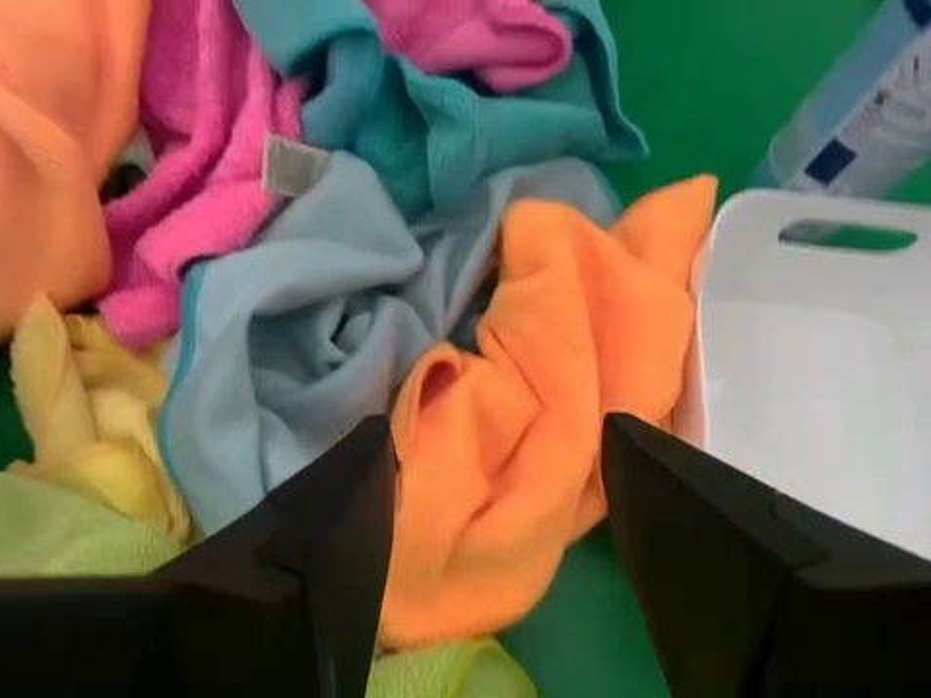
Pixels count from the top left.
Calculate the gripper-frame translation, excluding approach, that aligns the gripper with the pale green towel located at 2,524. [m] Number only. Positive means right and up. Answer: -0.173, -0.090
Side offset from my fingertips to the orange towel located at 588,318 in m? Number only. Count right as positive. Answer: 0.051
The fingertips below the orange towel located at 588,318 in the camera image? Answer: yes
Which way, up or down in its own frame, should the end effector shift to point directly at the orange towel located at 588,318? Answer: down
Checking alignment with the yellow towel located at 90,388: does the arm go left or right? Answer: left
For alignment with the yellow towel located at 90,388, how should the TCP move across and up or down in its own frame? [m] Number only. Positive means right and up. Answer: -0.158, -0.055
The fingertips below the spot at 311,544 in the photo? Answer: no
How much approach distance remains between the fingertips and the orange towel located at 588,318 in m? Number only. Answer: 0.144
